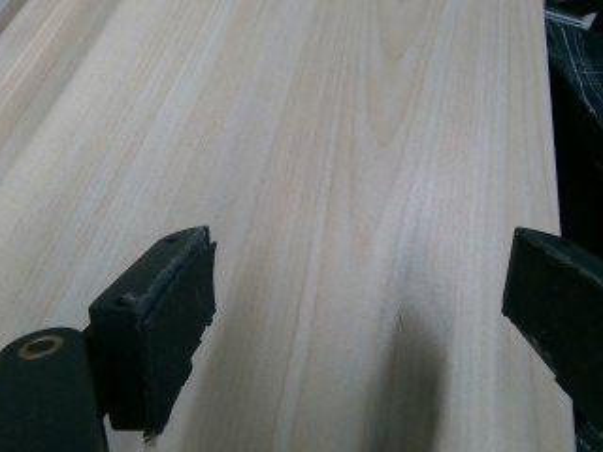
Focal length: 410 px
Compute the norm of the vector from the surface at 487,277 to the surface at 48,202. Answer in millimetres. -> About 140 millimeters
Report the depth value at the surface at 487,277. Answer in millimetres. -> About 131 millimeters
Find the distance between the surface at 302,355 and the surface at 357,392. Answer in millimetres. -> About 18 millimeters
How far away from the viewer does the surface at 302,355 sit? Answer in millimetres. -> About 116 millimeters
